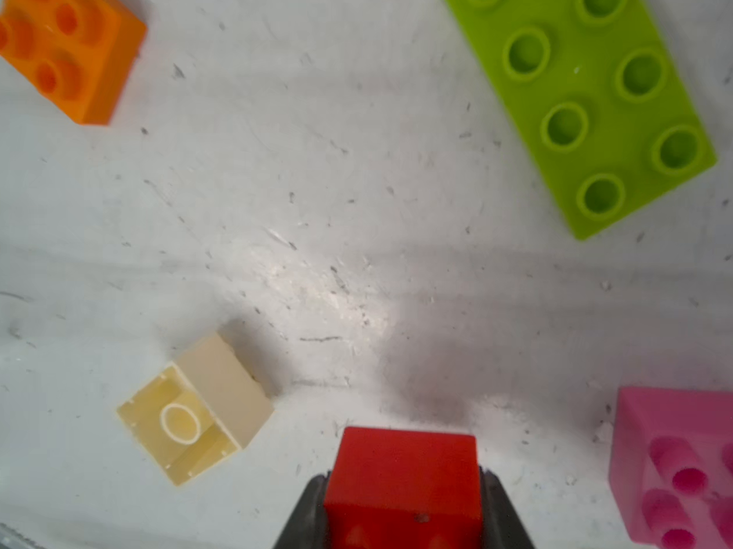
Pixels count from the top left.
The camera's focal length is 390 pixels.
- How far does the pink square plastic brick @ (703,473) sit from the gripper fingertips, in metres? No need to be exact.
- It's 0.07 m.
